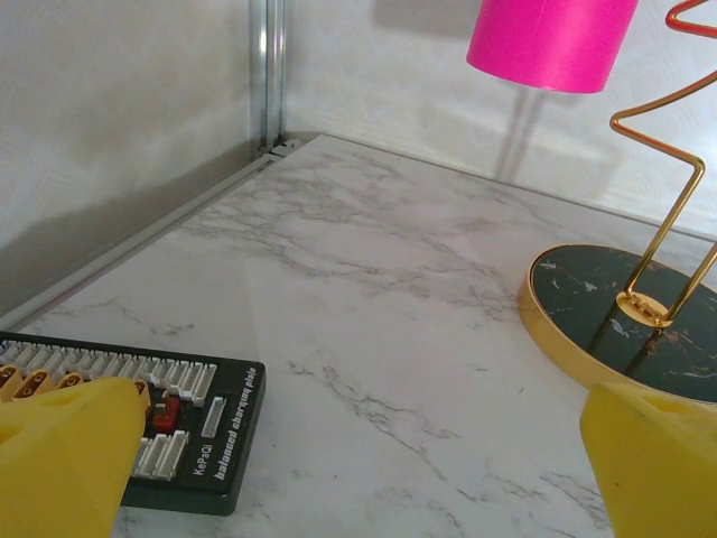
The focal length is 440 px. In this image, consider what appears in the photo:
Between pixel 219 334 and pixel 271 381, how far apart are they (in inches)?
1.84

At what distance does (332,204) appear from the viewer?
1.293 ft

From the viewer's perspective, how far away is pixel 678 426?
0.07 meters

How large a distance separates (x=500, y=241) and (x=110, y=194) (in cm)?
33.3

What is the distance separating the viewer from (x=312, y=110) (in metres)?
0.52

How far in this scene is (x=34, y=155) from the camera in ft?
0.96

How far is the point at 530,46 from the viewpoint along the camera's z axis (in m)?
0.23

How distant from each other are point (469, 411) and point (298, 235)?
7.31 inches

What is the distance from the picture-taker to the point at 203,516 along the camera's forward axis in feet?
0.58

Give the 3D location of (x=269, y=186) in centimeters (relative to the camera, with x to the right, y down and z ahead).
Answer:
(-8.1, -7.4, 40.5)

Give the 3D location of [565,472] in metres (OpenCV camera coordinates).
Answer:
(0.101, 0.099, 0.210)

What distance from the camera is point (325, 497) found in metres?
0.19

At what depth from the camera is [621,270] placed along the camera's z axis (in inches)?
12.79

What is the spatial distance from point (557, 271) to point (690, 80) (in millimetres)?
228

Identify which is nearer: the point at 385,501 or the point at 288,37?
the point at 385,501

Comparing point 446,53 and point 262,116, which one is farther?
point 262,116

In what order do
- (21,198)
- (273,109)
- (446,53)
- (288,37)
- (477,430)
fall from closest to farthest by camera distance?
(477,430) < (21,198) < (446,53) < (288,37) < (273,109)

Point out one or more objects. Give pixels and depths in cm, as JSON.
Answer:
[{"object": "black connector board", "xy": [203, 420], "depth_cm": 19.0}]
